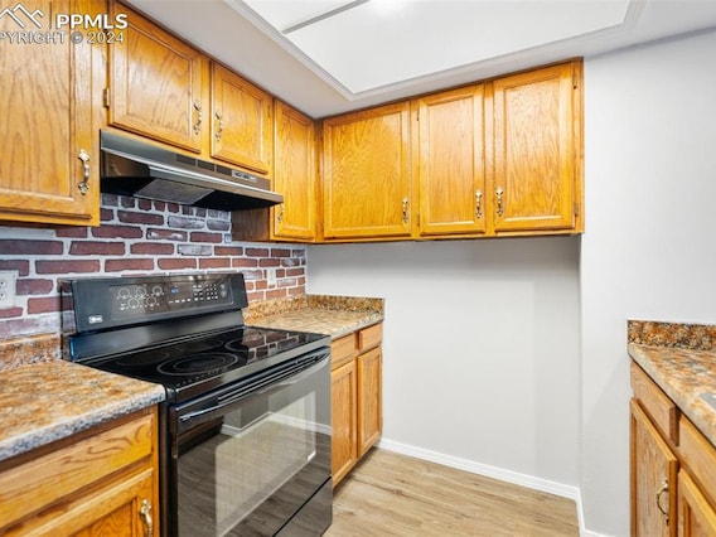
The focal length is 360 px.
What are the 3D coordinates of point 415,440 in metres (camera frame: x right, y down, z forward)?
(0.38, 1.13, 2.36)

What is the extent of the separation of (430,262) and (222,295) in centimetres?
124

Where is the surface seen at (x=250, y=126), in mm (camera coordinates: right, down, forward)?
(-545, -723, 1870)

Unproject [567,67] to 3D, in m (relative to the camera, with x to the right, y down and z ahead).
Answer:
(0.98, -0.93, 1.64)

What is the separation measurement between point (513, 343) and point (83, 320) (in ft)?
6.70

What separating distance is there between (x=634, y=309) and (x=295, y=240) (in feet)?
5.73

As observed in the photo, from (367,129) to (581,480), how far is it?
85.3 inches

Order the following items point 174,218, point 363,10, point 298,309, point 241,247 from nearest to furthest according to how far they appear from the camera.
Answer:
point 363,10 < point 174,218 < point 241,247 < point 298,309

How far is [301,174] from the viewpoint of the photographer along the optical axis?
2.24m

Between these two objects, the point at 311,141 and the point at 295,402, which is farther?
the point at 311,141

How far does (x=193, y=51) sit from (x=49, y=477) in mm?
1586

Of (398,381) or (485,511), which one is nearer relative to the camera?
(485,511)

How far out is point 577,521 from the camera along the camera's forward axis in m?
1.73

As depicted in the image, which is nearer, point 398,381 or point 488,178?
point 488,178

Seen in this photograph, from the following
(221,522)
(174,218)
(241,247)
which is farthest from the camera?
(241,247)

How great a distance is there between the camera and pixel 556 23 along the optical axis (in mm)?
1451

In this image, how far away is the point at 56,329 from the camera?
4.45 ft

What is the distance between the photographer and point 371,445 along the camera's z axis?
2321 millimetres

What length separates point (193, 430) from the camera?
3.60 feet

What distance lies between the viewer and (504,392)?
2.09m

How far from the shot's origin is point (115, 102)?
1303mm

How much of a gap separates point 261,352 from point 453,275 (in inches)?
50.5

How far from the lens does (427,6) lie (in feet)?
4.60
